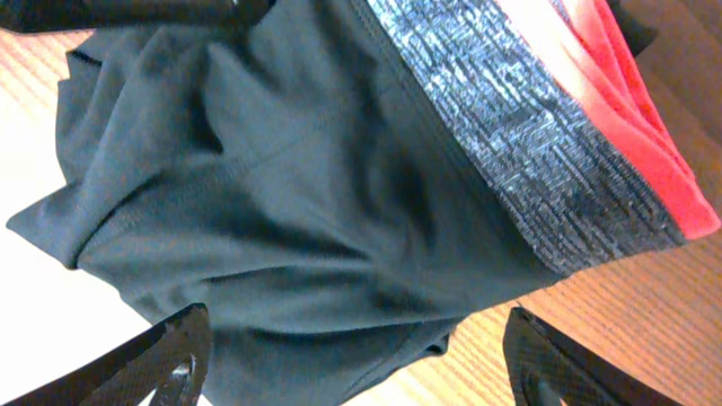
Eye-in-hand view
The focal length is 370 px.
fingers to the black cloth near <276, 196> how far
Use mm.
85 mm

